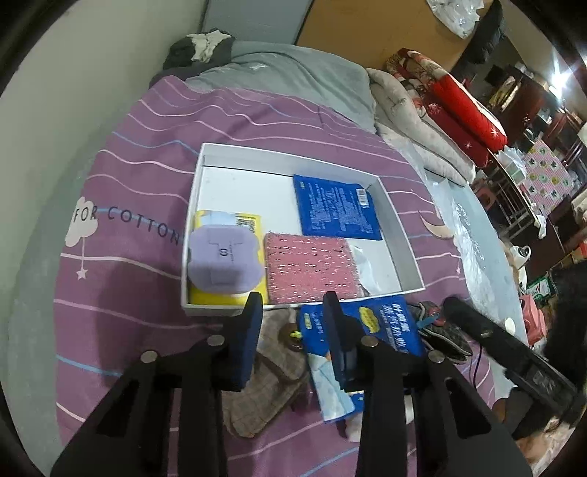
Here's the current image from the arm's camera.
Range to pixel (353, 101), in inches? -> approximately 24.7 in
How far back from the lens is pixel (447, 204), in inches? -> approximately 17.4 in
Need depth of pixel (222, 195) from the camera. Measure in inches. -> approximately 10.1 in
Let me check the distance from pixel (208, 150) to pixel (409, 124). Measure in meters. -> approximately 0.669 m
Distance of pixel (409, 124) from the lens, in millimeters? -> approximately 604 mm
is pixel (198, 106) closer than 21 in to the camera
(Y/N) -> Y
